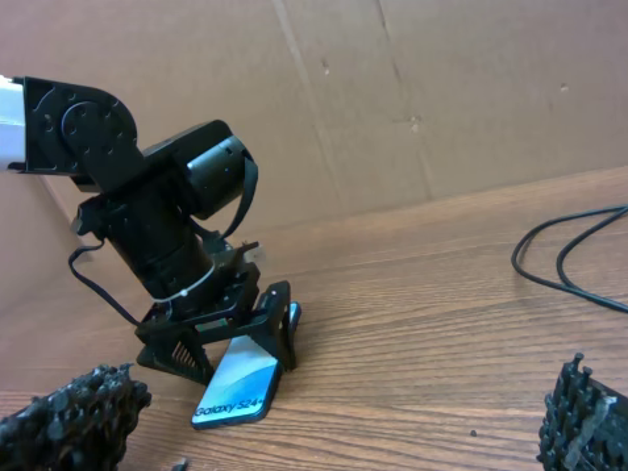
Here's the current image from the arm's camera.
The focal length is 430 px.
Give me the range from the camera to point (170, 171).
About 32.5 cm.

Can you tell me which is farther away, point (595, 221) or point (92, 142)?
Point (595, 221).

Of point (419, 48) and point (283, 208), is the latter farther from the camera? Yes or no?
Yes.

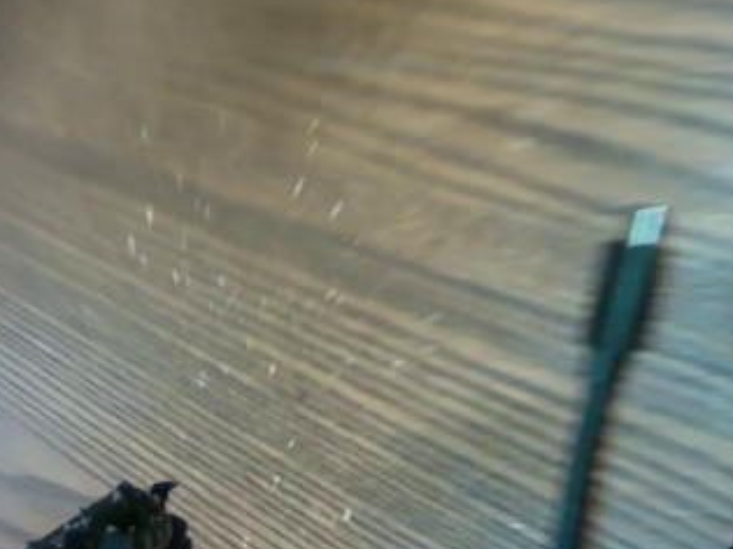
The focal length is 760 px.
Give me the range from the camera to point (50, 340).
About 24.9 cm.

Can you tell me which is farther away, point (466, 524) or point (231, 487)?
Point (231, 487).

Of point (420, 254) and point (84, 277), is the latter farther from the camera? Yes or no?
Yes.

